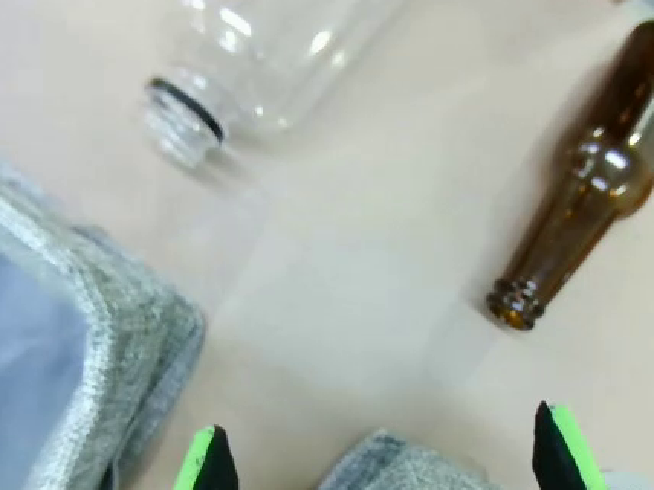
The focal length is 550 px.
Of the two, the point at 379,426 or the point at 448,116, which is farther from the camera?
the point at 448,116

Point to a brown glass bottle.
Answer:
(605, 174)

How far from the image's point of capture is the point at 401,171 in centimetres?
27.0

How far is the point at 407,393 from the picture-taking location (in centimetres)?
25.0

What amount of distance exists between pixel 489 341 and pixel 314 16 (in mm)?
192

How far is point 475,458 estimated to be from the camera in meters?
0.245

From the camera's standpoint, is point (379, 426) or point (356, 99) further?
point (356, 99)

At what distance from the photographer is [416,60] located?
283 mm

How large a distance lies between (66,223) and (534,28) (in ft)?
0.901

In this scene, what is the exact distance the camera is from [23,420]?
23.0 centimetres

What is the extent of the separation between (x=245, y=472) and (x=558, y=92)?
10.12 inches

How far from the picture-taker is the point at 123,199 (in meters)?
0.260

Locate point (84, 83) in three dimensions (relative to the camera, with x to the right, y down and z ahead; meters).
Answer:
(-0.128, -0.088, 0.270)

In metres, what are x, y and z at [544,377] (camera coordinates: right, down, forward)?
(0.107, 0.064, 0.255)

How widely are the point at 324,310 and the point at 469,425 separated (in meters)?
0.088

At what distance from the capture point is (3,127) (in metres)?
0.263

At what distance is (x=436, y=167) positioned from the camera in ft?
0.891
